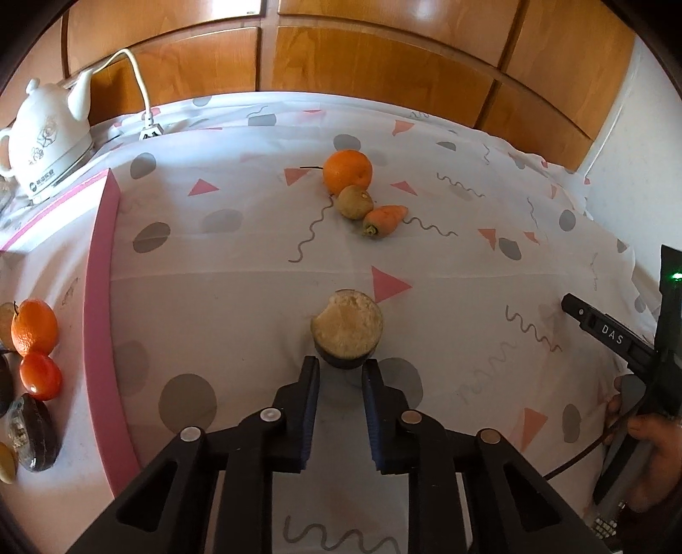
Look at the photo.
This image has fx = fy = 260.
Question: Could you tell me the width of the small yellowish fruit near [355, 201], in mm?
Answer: Somewhere near 25 mm.

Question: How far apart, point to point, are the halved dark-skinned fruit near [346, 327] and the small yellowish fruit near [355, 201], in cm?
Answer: About 10.5 cm.

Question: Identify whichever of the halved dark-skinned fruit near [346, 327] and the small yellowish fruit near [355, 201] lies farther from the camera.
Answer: The small yellowish fruit is further away.

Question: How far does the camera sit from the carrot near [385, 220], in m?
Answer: It's about 0.169 m away.

